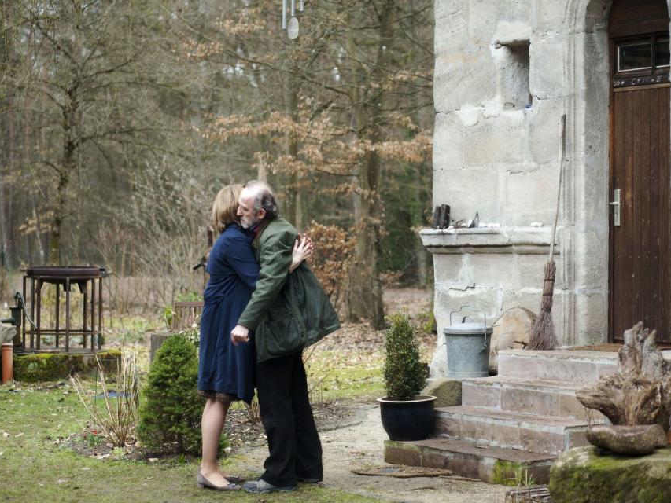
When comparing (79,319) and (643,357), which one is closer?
(643,357)

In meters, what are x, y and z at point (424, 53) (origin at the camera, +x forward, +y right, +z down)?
(30.65, 1.56, -3.48)

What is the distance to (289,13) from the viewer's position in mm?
29919

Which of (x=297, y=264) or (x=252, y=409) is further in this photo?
(x=252, y=409)

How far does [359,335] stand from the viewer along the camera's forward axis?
2843cm

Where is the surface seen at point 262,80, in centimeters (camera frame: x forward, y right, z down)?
(3604, -151, -352)

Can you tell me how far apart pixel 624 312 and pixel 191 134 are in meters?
22.3

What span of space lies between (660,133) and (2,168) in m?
26.9

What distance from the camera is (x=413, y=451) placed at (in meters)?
11.5

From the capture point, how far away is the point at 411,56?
31.1 m

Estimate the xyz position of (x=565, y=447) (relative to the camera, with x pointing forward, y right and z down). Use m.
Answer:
(10.54, 1.39, 1.18)

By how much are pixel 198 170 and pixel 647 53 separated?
2237 centimetres

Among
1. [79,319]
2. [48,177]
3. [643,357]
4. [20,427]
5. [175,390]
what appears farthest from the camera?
[48,177]

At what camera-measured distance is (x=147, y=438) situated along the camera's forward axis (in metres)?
11.7

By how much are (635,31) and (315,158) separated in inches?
599

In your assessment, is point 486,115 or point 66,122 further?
point 66,122

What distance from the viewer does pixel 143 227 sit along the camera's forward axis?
37780mm

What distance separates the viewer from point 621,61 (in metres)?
14.7

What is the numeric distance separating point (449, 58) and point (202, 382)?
7.32 metres

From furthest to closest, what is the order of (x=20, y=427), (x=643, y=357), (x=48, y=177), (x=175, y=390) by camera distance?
1. (x=48, y=177)
2. (x=20, y=427)
3. (x=175, y=390)
4. (x=643, y=357)

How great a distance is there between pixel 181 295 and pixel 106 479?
15446 millimetres

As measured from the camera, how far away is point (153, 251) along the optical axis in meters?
32.4

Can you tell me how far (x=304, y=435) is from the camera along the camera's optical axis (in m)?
10.4
